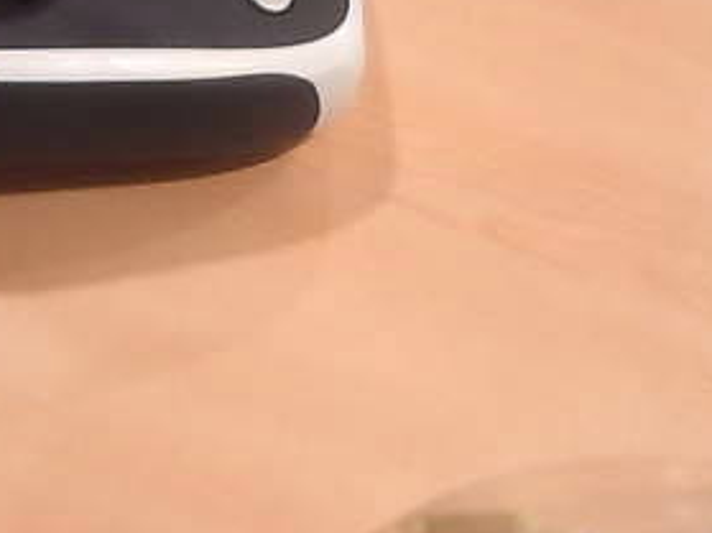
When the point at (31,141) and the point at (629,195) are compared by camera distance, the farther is the point at (629,195).
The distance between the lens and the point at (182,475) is 28cm.
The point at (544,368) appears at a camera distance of 32cm.
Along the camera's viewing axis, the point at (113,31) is 27cm out.
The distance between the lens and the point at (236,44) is 28cm.
